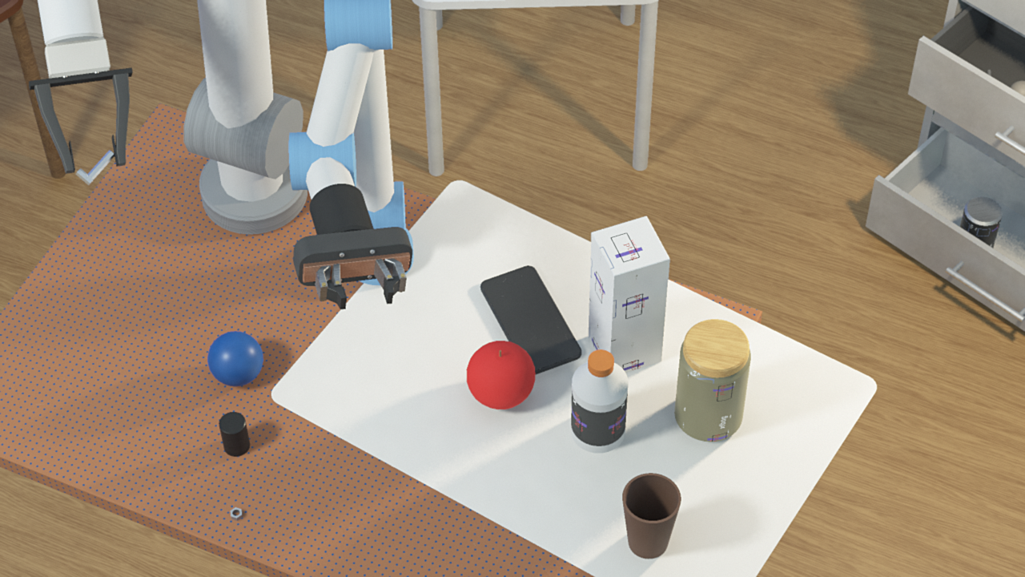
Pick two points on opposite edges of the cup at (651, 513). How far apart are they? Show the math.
Real size ≈ 10.0 cm
Opposite edges: (651, 473), (651, 558)
Size in pixels = 558 − 473 = 85 px
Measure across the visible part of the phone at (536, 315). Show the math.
Real size ≈ 7.6 cm
Opposite edges: (504, 334), (556, 305)
Size in pixels = √((556 − 504)² + (334 − 305)²) = 60 px
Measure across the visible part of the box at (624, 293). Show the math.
Real size ≈ 9.6 cm
Opposite edges: (589, 292), (666, 295)
Size in pixels = √((666 − 589)² + (295 − 292)²) = 77 px
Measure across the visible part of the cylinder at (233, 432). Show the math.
Real size ≈ 5.5 cm
Opposite edges: (230, 412), (238, 456)
Size in pixels = √((238 − 230)² + (456 − 412)²) = 45 px
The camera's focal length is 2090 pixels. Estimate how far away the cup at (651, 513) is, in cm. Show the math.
Distance = focal length × real size ÷ size in pixels = 2090 × 10.0 ÷ 85 = 245.9 cm
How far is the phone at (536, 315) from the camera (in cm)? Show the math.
Distance = focal length × real size ÷ size in pixels = 2090 × 7.6 ÷ 60 = 264.7 cm
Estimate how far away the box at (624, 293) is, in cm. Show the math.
Distance = focal length × real size ÷ size in pixels = 2090 × 9.6 ÷ 77 = 260.6 cm
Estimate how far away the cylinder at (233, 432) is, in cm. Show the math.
Distance = focal length × real size ÷ size in pixels = 2090 × 5.5 ÷ 45 = 255.4 cm
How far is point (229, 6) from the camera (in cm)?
242.2
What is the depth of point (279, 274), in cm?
264.2
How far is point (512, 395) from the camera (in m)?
2.46
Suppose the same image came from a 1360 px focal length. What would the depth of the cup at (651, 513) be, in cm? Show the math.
Distance = focal length × real size ÷ size in pixels = 1360 × 10.0 ÷ 85 = 160.0 cm
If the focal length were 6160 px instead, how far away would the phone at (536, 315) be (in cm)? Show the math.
Distance = focal length × real size ÷ size in pixels = 6160 × 7.6 ÷ 60 = 780.3 cm
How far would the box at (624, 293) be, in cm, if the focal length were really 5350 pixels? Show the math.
Distance = focal length × real size ÷ size in pixels = 5350 × 9.6 ÷ 77 = 667.0 cm
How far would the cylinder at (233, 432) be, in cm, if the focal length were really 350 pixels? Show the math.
Distance = focal length × real size ÷ size in pixels = 350 × 5.5 ÷ 45 = 42.8 cm
